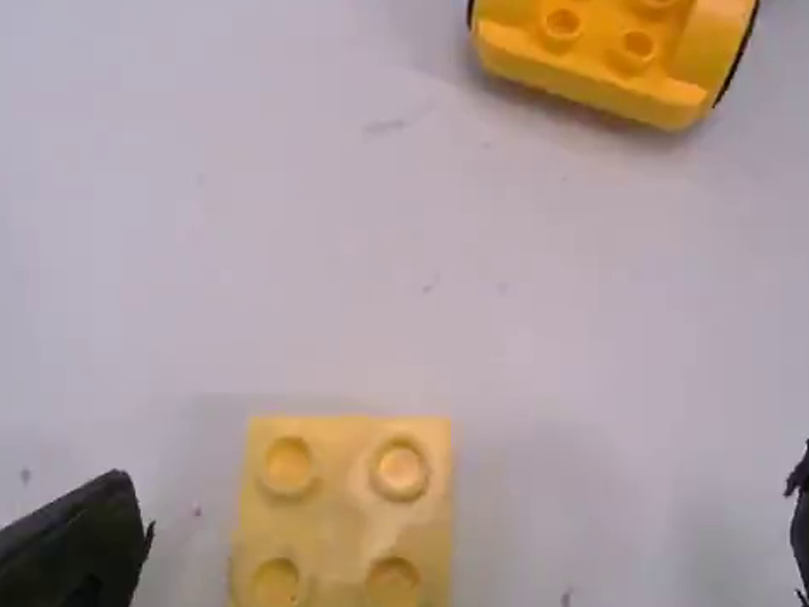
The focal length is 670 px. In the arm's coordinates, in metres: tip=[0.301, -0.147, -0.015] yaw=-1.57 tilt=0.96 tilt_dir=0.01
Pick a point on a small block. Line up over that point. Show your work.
Small block: at (338, 528)
Going straight down, the gripper lands at: (471, 528)
Gap right in the picture ≈ -0.019 m
Gap up in the picture ≈ -0.003 m
Picture right, in the arm's axes = (cos(yaw), sin(yaw)) = (cos(-1.57), sin(-1.57)) = (0.001, -1.000)
Picture up, in the arm's axes = (-sin(yaw), cos(yaw)) = (1.000, 0.001)
Move = gap right * picture right + gap up * picture up = -0.019 * (0.001, -1.000) + (-0.003) * (1.000, 0.001) = (-0.003, 0.019) m
New position = tip + move = (0.301, -0.147) + (-0.003, 0.019) = (0.298, -0.128) m
Distance to move = sqrt((-0.003)^2 + 0.019^2) = 0.019 m
Lined up before the move (within 0.02 m)? 0.019 < 0.02, so yes
